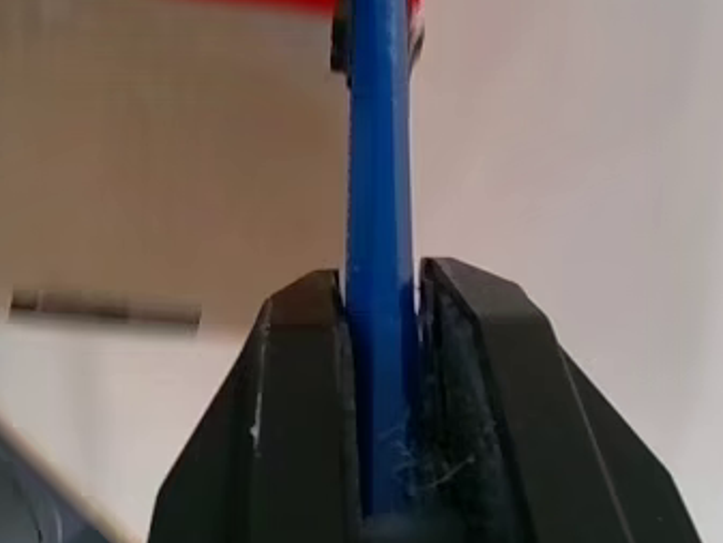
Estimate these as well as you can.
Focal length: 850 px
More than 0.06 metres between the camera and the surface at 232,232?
Yes.
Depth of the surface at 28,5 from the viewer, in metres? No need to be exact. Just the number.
0.14
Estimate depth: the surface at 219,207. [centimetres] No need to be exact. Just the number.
14
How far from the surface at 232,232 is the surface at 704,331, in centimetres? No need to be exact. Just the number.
13
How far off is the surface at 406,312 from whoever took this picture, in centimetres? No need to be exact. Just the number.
8
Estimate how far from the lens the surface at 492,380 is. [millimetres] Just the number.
69
